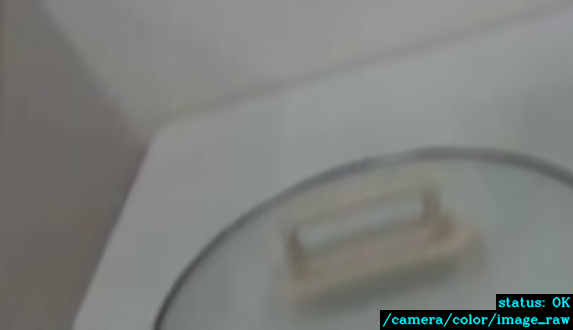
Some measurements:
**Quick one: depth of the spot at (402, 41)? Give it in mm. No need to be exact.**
about 646 mm

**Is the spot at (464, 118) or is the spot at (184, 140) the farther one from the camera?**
the spot at (184, 140)

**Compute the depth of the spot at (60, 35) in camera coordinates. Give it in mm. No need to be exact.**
about 655 mm

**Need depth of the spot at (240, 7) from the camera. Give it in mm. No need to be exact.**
about 638 mm

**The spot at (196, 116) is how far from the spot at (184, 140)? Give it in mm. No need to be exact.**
about 51 mm

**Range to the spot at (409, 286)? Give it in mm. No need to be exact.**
about 363 mm

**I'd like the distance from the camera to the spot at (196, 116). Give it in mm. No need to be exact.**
about 676 mm

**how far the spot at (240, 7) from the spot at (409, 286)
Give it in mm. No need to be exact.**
about 366 mm

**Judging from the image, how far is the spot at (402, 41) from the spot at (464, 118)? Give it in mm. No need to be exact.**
about 168 mm

